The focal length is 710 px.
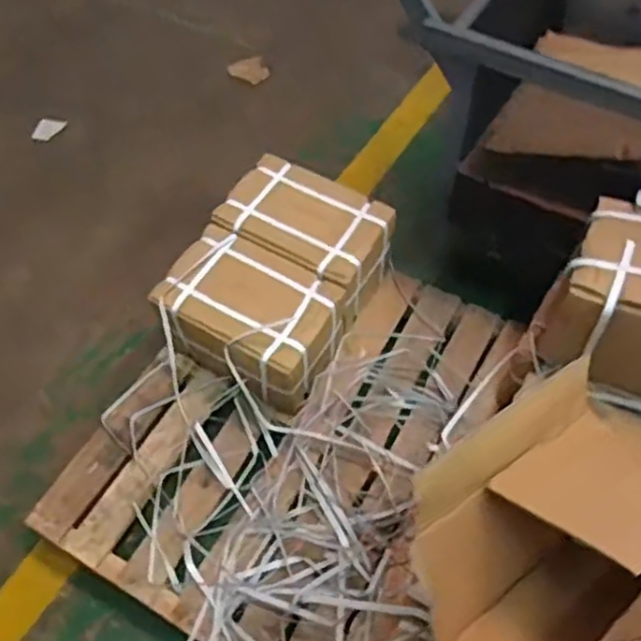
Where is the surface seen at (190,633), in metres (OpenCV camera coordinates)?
(-0.217, 0.523, 1.163)

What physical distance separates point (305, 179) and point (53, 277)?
69.3 cm

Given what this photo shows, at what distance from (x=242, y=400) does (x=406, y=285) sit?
448 millimetres

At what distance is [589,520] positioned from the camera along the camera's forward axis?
2.488 ft

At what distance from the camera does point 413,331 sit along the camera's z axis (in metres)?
1.45

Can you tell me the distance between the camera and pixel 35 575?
1.34m

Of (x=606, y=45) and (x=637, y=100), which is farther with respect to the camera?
(x=606, y=45)

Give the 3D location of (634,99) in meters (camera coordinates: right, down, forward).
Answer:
(0.468, -0.329, 1.074)

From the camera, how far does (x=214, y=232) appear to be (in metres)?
1.35

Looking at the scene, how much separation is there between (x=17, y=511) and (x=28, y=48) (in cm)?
136.1

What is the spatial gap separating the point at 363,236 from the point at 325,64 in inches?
33.28

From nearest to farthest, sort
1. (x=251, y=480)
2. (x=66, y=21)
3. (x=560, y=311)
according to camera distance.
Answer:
1. (x=560, y=311)
2. (x=251, y=480)
3. (x=66, y=21)

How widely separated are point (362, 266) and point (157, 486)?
55.7 cm

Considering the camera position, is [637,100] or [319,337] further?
[319,337]

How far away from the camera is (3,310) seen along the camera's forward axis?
1639mm

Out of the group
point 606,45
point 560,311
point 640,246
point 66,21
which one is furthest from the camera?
point 66,21

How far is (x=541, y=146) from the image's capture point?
51.90 inches

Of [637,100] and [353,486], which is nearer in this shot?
[637,100]

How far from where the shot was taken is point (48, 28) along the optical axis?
206.1 cm

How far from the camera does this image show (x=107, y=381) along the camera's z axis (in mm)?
1574

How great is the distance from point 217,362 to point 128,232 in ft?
1.93

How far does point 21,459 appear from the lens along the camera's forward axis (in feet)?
4.82

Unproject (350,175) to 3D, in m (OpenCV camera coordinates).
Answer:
(0.080, -0.388, 1.910)
